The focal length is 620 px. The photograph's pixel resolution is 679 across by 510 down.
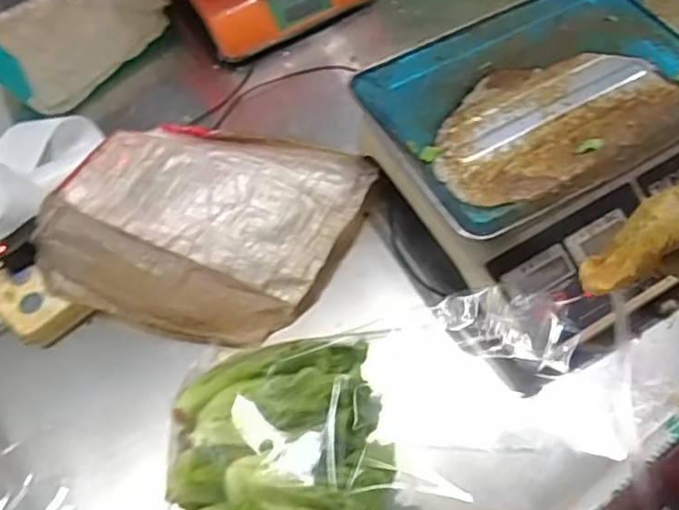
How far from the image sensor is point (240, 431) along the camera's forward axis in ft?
1.496

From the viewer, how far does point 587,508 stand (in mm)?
438

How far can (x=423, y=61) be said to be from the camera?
63.0 centimetres

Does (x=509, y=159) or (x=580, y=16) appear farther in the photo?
(x=580, y=16)

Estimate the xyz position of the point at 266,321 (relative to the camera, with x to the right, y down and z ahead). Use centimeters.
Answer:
(-6.8, 6.3, 61.1)

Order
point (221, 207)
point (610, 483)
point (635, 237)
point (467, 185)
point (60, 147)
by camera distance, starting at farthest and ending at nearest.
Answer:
1. point (60, 147)
2. point (221, 207)
3. point (467, 185)
4. point (610, 483)
5. point (635, 237)

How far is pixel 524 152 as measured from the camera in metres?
0.554

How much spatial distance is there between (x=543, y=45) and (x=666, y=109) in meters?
0.148

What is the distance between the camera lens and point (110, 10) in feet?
2.933

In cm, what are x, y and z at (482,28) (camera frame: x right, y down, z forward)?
(15.3, -24.1, 64.1)

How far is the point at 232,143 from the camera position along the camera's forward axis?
2.264ft

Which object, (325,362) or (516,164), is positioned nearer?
(325,362)

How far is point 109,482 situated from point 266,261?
23.1 centimetres

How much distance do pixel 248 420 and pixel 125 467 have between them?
7.03 inches

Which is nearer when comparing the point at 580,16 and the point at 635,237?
the point at 635,237

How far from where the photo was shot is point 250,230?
61.9 cm

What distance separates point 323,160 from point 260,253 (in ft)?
0.426

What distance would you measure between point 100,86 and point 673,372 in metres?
0.744

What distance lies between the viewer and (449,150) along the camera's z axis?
567mm

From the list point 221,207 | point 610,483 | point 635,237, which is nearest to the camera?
point 635,237

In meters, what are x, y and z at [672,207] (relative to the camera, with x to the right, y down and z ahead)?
(0.181, -0.026, 0.319)

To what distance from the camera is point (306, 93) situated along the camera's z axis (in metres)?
0.767

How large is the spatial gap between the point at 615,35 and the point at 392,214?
304mm
